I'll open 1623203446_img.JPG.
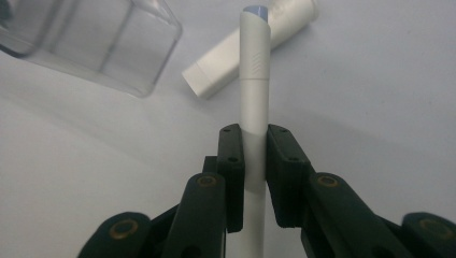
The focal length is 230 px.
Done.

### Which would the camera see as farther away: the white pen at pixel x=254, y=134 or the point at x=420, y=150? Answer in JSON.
{"estimate": "point at x=420, y=150"}

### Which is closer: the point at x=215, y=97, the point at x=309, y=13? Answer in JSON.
{"estimate": "point at x=309, y=13"}

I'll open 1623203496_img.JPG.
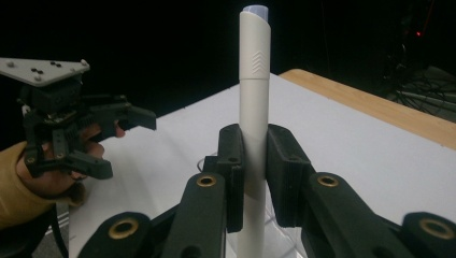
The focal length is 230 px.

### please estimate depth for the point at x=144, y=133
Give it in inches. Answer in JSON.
{"estimate_in": 18.6}

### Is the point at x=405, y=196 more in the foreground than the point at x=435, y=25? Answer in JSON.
{"estimate": true}

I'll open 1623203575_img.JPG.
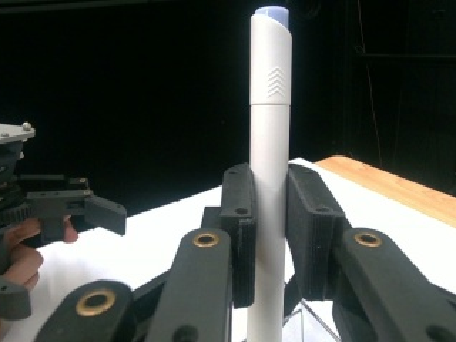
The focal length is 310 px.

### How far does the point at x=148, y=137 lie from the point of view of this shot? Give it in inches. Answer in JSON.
{"estimate_in": 31.4}

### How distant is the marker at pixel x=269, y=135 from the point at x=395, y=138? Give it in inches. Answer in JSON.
{"estimate_in": 61.7}

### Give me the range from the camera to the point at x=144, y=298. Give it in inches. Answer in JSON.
{"estimate_in": 2.5}

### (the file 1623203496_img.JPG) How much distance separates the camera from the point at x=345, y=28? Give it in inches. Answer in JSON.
{"estimate_in": 54.4}

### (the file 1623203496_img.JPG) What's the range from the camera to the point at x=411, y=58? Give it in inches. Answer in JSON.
{"estimate_in": 66.6}

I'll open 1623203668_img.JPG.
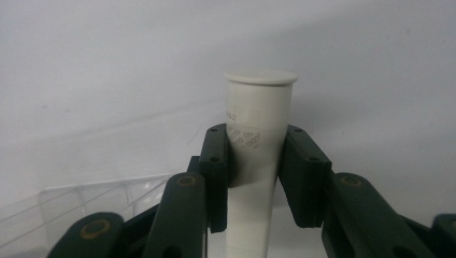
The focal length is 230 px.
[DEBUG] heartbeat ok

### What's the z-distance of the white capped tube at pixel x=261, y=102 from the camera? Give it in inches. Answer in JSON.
{"estimate_in": 3.2}

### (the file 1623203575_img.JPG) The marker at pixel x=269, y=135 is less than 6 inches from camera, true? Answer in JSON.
{"estimate": true}

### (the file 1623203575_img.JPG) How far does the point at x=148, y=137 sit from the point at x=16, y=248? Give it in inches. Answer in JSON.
{"estimate_in": 21.2}

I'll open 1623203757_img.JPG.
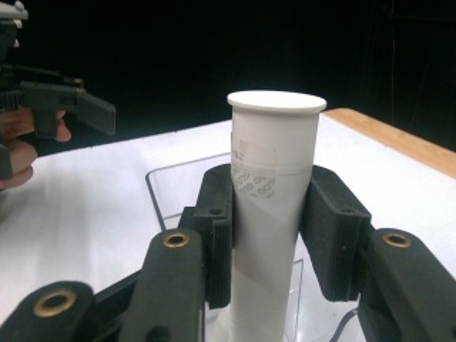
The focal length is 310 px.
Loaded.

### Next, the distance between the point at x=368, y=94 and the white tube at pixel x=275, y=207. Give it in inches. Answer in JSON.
{"estimate_in": 52.5}

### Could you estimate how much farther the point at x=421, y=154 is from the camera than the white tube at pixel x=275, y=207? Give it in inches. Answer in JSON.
{"estimate_in": 13.8}

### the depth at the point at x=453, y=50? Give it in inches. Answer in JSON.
{"estimate_in": 49.2}

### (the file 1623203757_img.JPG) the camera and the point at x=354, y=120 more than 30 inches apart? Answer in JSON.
{"estimate": false}

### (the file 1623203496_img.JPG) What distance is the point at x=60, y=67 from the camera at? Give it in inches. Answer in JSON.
{"estimate_in": 10.1}

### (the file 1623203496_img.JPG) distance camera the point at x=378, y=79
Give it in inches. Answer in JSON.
{"estimate_in": 58.5}

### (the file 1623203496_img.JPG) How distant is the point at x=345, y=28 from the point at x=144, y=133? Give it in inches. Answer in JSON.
{"estimate_in": 55.2}

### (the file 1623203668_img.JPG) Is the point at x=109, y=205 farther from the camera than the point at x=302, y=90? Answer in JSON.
{"estimate": true}

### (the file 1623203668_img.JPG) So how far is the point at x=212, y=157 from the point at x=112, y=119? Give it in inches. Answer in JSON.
{"estimate_in": 4.4}

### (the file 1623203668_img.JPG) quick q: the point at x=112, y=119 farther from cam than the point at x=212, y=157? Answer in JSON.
{"estimate": true}

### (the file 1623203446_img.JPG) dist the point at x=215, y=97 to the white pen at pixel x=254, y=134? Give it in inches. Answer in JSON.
{"estimate_in": 3.1}

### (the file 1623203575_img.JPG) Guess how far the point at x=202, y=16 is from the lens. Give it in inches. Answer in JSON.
{"estimate_in": 32.1}

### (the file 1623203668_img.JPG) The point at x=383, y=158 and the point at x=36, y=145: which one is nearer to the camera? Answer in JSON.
{"estimate": "point at x=383, y=158"}

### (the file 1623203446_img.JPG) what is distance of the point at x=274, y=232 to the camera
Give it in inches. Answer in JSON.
{"estimate_in": 5.9}

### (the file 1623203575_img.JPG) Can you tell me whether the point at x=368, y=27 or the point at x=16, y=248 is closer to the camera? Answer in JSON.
{"estimate": "point at x=16, y=248"}

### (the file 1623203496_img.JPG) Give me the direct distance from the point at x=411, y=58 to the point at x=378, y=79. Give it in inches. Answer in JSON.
{"estimate_in": 18.5}

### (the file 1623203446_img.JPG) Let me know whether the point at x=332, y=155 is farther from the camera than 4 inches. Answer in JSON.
{"estimate": true}

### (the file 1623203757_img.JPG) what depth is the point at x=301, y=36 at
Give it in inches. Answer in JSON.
{"estimate_in": 38.5}

